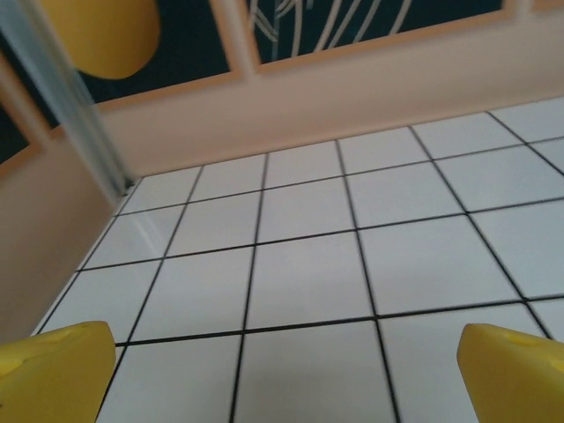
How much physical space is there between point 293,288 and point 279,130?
29.8 centimetres

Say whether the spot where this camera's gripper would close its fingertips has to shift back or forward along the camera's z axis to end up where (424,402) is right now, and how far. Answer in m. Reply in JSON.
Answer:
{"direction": "forward", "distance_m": 0.105}

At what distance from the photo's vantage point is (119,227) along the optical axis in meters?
0.43

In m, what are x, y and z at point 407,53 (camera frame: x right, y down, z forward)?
(0.167, -0.210, 0.453)

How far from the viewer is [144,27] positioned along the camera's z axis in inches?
17.86

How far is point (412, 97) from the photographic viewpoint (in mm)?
482

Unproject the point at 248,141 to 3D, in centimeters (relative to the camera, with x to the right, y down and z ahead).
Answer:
(-5.0, -11.1, 53.6)

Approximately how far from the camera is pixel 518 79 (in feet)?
1.51

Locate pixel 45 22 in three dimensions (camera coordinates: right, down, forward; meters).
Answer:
(-0.306, -0.249, 0.450)

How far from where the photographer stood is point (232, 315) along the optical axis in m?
0.28

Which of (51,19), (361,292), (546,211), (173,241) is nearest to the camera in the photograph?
(361,292)

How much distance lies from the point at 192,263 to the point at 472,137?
35.3cm

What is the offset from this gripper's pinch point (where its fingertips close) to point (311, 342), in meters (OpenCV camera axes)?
(0.021, 0.057, 0.153)

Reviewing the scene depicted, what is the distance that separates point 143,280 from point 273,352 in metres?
0.17

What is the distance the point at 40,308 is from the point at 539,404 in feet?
1.42

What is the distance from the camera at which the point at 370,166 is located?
1.363 ft

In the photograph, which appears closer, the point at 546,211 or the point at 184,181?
the point at 546,211

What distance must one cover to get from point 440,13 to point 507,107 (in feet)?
0.52

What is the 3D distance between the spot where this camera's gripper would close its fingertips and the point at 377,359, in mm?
158

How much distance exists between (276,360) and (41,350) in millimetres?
189

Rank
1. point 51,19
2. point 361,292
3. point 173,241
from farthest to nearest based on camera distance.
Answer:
1. point 51,19
2. point 173,241
3. point 361,292

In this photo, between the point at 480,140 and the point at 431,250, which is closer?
the point at 431,250

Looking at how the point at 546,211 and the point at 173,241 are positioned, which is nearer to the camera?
the point at 546,211

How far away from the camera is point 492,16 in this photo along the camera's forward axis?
16.74 inches

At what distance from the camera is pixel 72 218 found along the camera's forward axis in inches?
18.69

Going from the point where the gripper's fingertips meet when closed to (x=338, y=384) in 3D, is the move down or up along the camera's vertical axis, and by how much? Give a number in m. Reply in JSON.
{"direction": "down", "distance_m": 0.074}

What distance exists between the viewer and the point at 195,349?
0.866 feet
